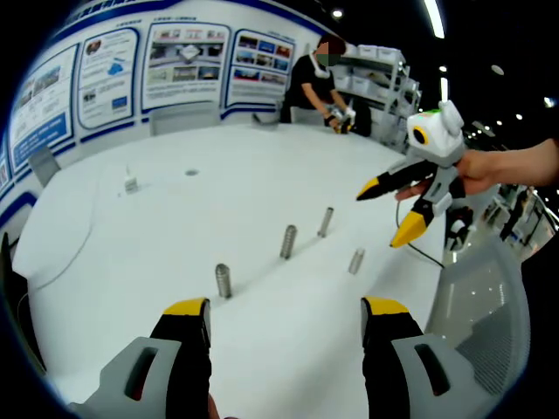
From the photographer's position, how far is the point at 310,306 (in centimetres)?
21.0

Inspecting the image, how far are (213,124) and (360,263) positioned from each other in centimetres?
105.9

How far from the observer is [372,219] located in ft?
1.287

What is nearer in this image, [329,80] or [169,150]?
[169,150]

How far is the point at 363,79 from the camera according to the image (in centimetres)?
180.8

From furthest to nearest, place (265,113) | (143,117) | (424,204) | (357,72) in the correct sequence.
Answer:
1. (357,72)
2. (265,113)
3. (143,117)
4. (424,204)

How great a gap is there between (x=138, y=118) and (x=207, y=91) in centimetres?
83.5

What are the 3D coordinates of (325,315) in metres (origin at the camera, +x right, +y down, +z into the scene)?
(0.053, 0.127, 0.202)

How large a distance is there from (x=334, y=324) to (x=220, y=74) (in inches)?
93.42

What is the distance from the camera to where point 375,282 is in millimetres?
250

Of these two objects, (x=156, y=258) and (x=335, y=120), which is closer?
(x=156, y=258)

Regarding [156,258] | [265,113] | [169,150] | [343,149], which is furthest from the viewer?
[265,113]

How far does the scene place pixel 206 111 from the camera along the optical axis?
0.880 metres

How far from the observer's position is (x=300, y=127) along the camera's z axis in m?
1.277

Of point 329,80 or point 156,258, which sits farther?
point 329,80

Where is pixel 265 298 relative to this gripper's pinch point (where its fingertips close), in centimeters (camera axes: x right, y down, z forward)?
(-2.5, 4.6, 9.7)

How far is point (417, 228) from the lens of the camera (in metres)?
0.166

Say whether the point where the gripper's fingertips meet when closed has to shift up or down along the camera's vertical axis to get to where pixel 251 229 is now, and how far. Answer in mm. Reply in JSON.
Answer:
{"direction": "up", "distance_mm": 32}

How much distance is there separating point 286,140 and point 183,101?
1.572 m

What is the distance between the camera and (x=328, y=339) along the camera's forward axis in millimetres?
175

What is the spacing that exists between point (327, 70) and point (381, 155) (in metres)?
0.823

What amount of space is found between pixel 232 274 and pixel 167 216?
0.178 m

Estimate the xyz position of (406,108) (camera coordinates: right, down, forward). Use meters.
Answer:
(2.150, -1.821, 2.289)

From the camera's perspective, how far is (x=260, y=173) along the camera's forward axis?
1.620 ft

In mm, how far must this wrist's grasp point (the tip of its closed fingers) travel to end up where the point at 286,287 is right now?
120

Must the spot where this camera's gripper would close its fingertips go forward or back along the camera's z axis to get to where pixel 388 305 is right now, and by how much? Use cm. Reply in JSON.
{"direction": "back", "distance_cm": 3.1}

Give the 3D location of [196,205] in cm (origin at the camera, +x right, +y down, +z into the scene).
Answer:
(-17.1, -1.6, 33.8)
